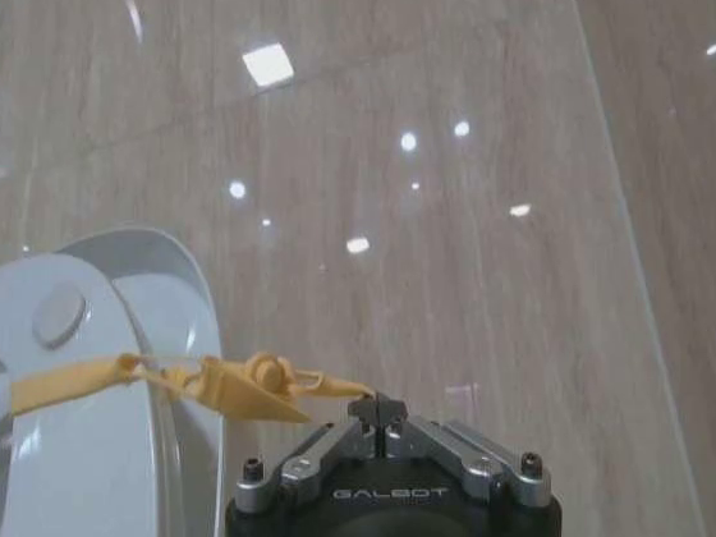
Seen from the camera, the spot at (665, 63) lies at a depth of 0.48 m.
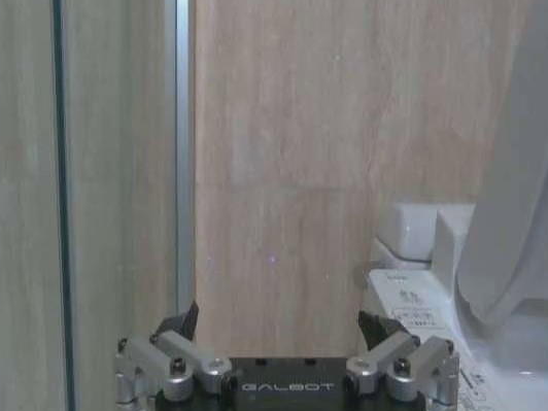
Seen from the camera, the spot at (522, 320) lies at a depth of 0.36 m.
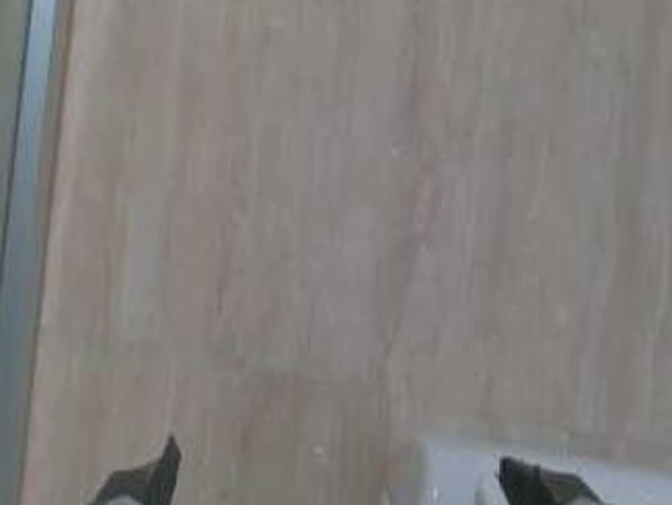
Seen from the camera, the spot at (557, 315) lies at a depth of 0.72 m.
